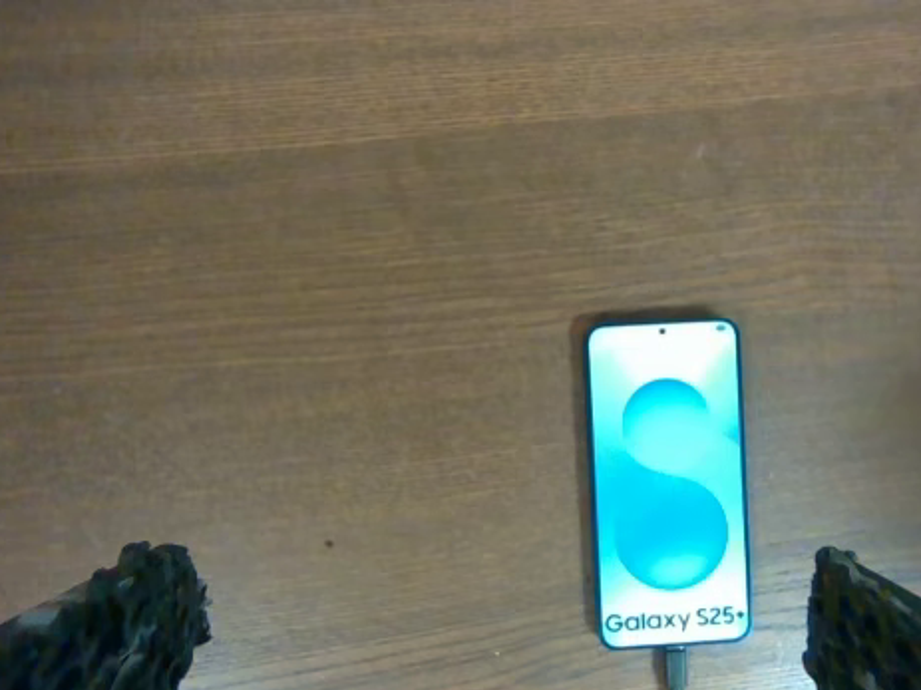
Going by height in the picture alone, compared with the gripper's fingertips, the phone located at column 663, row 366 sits higher.
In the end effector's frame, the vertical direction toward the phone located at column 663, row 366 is down.
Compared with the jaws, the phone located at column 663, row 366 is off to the right.
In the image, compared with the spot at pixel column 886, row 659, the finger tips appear higher.
